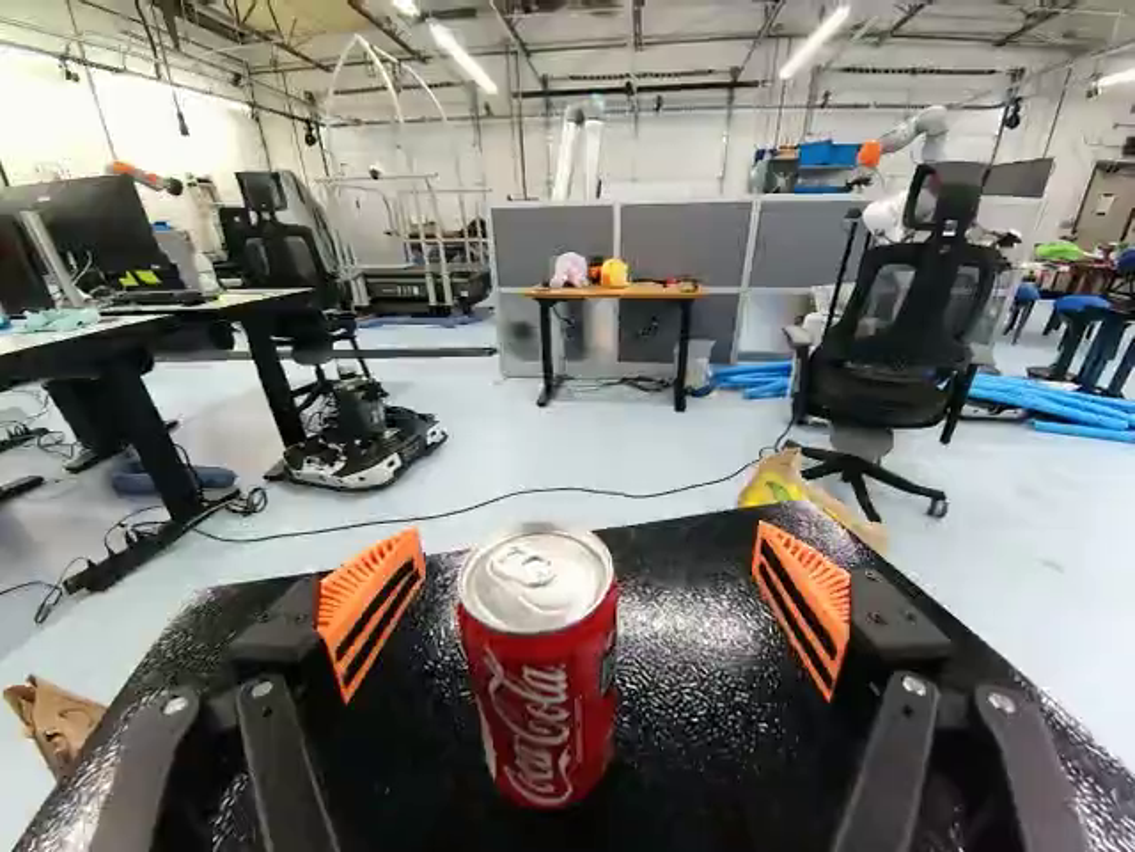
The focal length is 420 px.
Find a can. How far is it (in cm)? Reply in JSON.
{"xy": [538, 593], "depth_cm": 14.2}
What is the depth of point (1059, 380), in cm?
269.1
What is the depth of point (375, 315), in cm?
504.7
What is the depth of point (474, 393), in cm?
292.0
